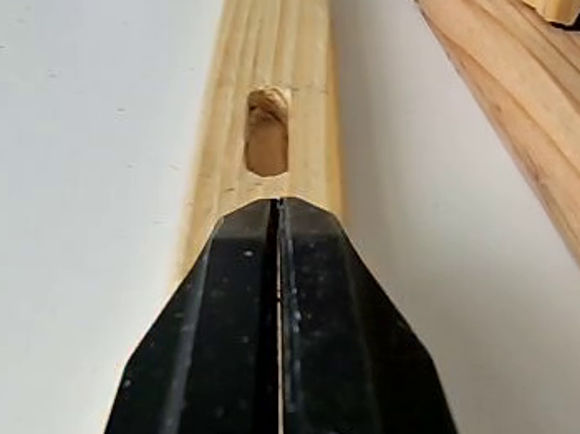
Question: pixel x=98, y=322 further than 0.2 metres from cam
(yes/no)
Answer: No.

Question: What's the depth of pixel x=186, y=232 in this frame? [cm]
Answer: Approximately 10 centimetres.

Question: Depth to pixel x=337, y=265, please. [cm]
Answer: 7 centimetres, roughly.

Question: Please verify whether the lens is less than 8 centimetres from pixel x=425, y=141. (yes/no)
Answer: No.

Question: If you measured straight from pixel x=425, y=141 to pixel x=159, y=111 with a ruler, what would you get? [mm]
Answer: My estimate is 81 millimetres.

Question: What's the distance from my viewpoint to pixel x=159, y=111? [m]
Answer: 0.15 metres, roughly.

